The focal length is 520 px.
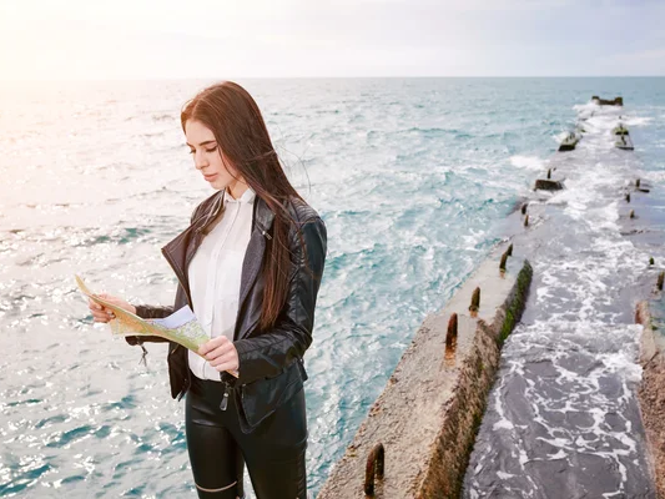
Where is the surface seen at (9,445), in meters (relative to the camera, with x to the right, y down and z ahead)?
(-4.39, 2.67, 7.01)

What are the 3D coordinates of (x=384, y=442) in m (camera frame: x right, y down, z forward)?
(0.49, 1.79, 4.87)

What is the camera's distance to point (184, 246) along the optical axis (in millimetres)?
2407

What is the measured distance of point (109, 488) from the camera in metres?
6.40

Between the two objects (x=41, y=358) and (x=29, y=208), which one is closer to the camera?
(x=41, y=358)

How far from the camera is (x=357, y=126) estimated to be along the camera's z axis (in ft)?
184

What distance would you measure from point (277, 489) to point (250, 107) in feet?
5.53

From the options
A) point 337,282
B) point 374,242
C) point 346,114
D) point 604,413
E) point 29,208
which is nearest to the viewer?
point 604,413

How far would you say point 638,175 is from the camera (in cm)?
2461

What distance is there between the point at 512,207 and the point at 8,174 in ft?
85.1

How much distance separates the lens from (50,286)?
41.0 ft

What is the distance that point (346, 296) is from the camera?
12417 mm

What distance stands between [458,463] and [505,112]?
251ft

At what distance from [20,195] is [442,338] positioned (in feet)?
74.5

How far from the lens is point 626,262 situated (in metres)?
12.3

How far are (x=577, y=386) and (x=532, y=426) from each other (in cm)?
136

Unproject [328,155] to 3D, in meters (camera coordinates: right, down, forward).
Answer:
(-0.27, -6.48, 35.97)

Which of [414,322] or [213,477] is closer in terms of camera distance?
[213,477]

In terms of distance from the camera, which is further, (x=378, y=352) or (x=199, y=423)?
(x=378, y=352)

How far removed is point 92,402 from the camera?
26.4ft

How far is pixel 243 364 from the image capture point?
6.57 ft

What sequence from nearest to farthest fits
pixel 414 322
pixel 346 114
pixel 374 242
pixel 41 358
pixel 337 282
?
pixel 41 358 < pixel 414 322 < pixel 337 282 < pixel 374 242 < pixel 346 114

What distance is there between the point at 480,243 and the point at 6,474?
13230 millimetres
